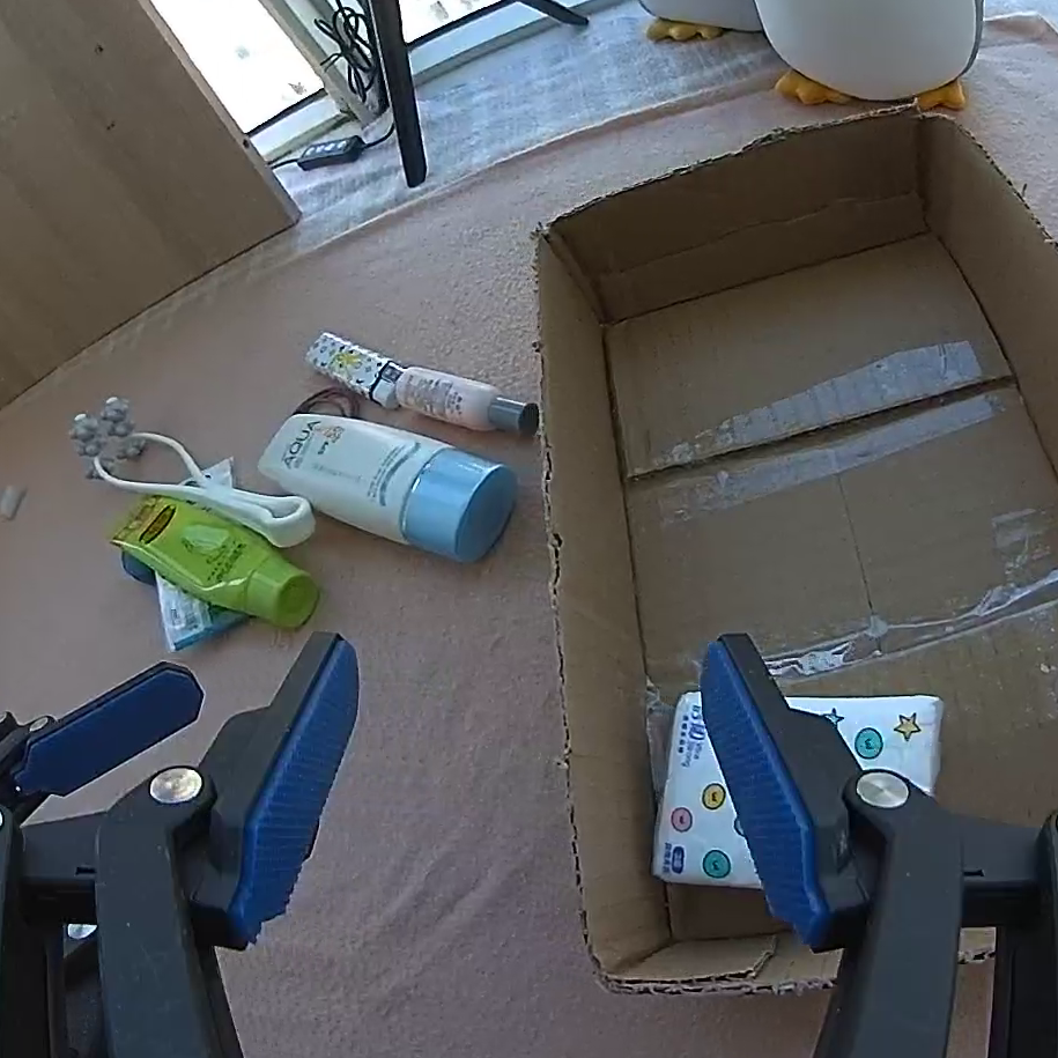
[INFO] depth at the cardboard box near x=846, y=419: 9.4 in.
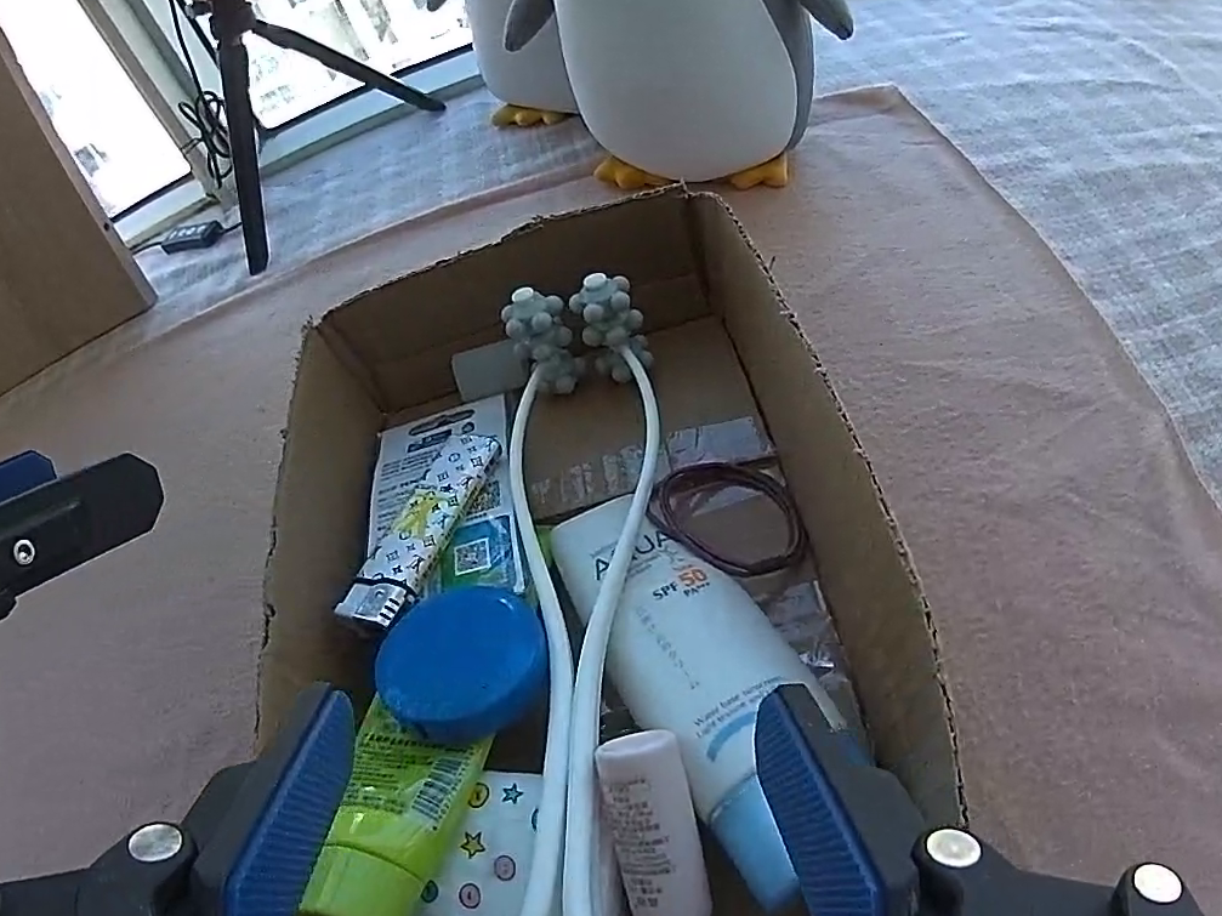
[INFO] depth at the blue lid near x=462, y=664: 7.9 in.
